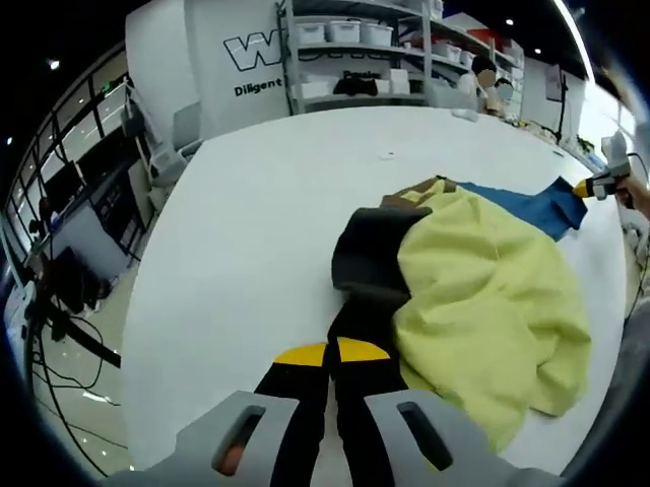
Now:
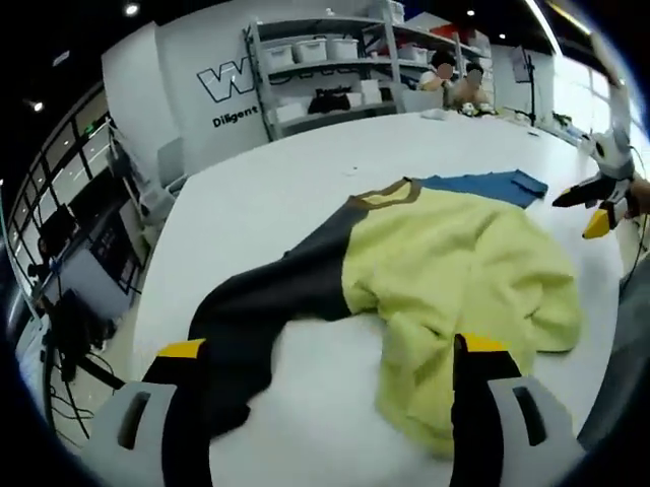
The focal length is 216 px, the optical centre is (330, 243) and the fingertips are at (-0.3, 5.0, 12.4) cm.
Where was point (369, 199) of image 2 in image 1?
[407, 196]
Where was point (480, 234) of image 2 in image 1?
[511, 260]
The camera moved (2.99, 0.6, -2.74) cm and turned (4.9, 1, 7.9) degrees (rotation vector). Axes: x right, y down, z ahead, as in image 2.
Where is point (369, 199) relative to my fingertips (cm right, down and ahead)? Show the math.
In image 1: (407, 196)
Lens distortion: too large to triangulate
Depth ≈ 32.6 cm
Right of the camera ≈ 6.1 cm
Down from the camera ≈ -6.9 cm
From the fingertips = (right, down, depth) − fingertips = (6.1, -6.9, 32.6) − (-0.3, 5.0, 12.4) = (6.4, -11.9, 20.2) cm
Would closing now pinch that exact spot? no
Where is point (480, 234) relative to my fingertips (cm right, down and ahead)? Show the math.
In image 1: (511, 260)
Lens distortion: too large to triangulate
Depth ≈ 23.5 cm
Right of the camera ≈ 20.0 cm
Down from the camera ≈ -1.2 cm
From the fingertips = (right, down, depth) − fingertips = (20.0, -1.2, 23.5) − (-0.3, 5.0, 12.4) = (20.3, -6.2, 11.1) cm
Would closing now pinch that exact spot? no
